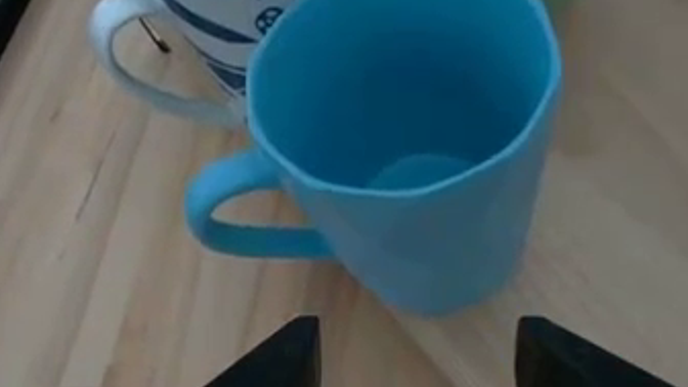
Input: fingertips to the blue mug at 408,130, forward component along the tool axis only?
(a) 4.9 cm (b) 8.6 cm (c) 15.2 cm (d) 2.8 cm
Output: c
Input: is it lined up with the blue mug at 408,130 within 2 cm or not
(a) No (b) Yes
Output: b
